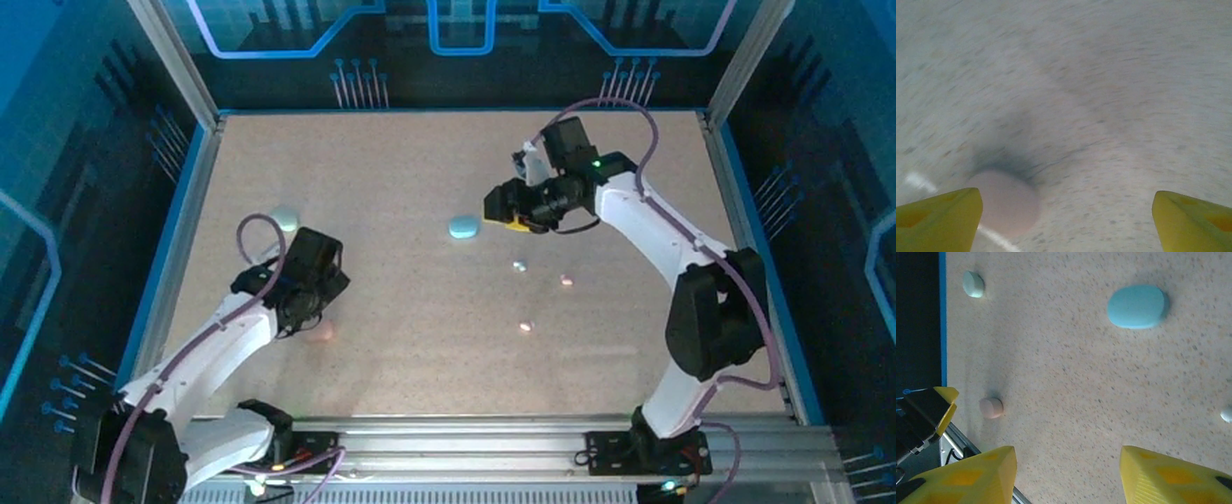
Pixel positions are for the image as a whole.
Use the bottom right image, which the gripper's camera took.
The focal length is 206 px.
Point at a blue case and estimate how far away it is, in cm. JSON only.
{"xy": [1138, 307], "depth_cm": 19.8}
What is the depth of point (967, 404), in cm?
54.4
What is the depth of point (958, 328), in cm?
52.8
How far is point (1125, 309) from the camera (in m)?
0.207
